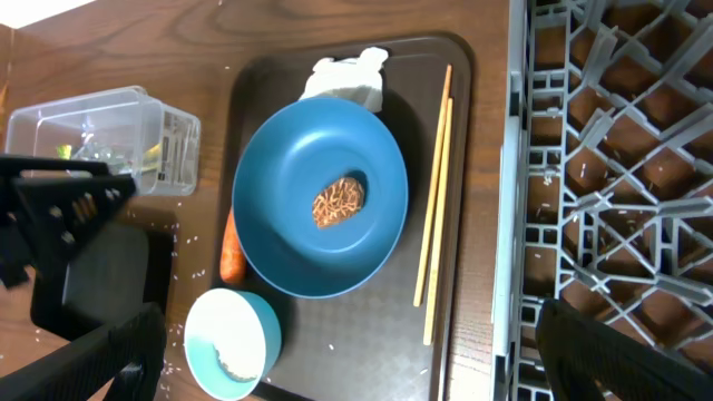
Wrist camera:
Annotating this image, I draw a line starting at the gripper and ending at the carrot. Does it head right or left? Left.
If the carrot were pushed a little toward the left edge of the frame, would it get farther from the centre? Yes.
